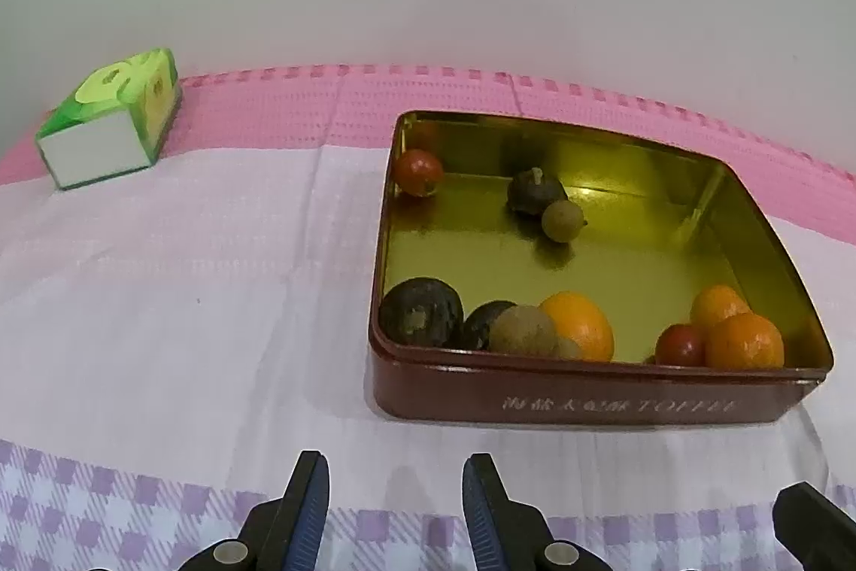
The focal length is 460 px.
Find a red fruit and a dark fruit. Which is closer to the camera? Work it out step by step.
Red fruit: at (417, 173), depth ≈ 26.0 cm
Dark fruit: at (421, 308), depth ≈ 19.6 cm
Compare the depths: 19.6 < 26.0
Closer: dark fruit
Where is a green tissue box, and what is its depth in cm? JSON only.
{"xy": [112, 125], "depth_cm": 27.4}
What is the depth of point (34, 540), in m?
0.155
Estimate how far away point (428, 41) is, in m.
0.373
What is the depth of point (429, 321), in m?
0.194
